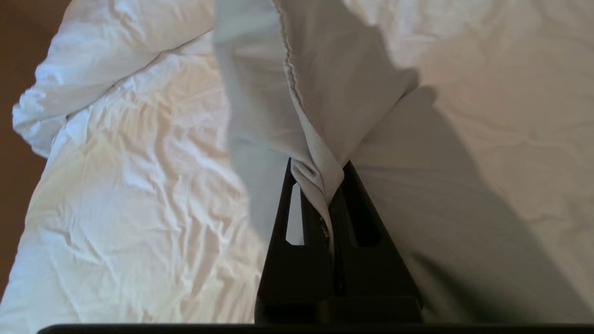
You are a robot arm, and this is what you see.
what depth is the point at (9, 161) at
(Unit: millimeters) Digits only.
1558
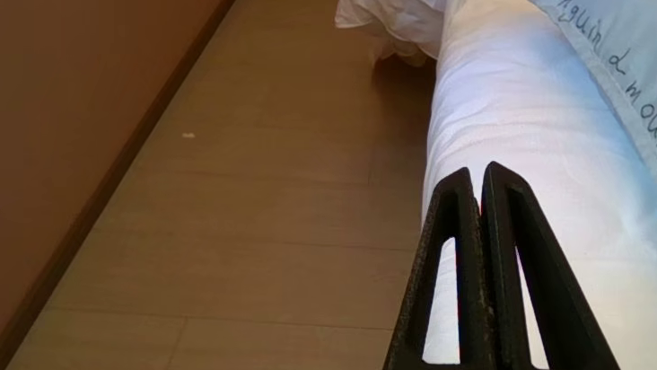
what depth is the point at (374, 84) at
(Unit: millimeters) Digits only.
1700
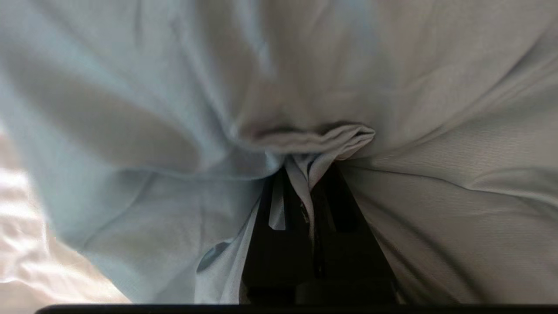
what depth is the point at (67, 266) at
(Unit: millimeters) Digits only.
341
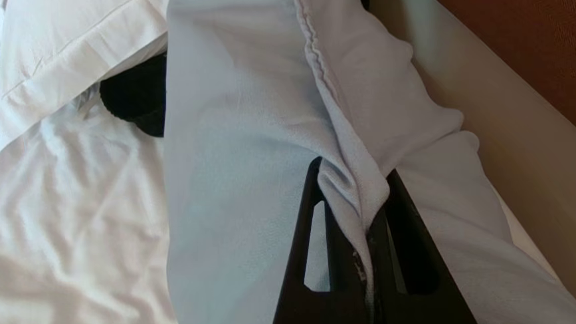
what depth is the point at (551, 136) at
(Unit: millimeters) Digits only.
455
